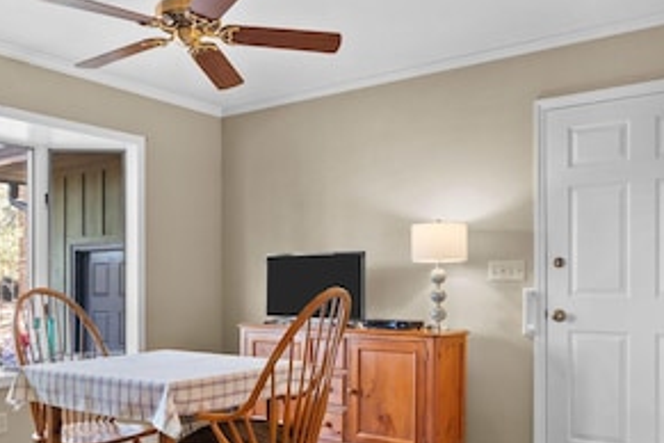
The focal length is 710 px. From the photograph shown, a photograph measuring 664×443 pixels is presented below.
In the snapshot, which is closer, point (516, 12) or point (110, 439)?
point (110, 439)

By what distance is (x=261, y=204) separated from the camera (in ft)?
16.6

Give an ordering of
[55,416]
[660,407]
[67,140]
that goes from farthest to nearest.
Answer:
[67,140]
[660,407]
[55,416]

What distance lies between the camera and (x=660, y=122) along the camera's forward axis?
376 centimetres

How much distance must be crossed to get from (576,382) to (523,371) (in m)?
0.27

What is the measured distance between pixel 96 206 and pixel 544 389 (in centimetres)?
330

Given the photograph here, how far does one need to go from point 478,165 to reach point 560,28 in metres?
0.81

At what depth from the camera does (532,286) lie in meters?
4.02

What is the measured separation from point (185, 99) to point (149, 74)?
1.82 ft

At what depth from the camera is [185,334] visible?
4874 mm

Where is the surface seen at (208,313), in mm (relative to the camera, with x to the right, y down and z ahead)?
(-913, 682, 5075)

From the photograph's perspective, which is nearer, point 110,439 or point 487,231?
point 110,439

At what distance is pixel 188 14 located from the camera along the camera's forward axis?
8.71ft

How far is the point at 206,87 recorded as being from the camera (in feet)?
15.8

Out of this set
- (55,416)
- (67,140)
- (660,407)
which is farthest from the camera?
(67,140)

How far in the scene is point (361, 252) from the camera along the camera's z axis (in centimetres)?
439

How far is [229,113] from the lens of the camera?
5283 millimetres

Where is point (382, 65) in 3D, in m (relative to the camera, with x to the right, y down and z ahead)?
(0.28, -0.93, 4.43)

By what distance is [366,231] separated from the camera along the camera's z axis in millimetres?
4615

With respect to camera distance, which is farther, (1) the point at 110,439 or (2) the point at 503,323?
(2) the point at 503,323

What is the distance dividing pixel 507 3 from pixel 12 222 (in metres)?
3.03

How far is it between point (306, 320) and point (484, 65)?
2.45 meters

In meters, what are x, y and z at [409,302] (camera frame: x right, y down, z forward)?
(0.46, 0.51, 4.42)
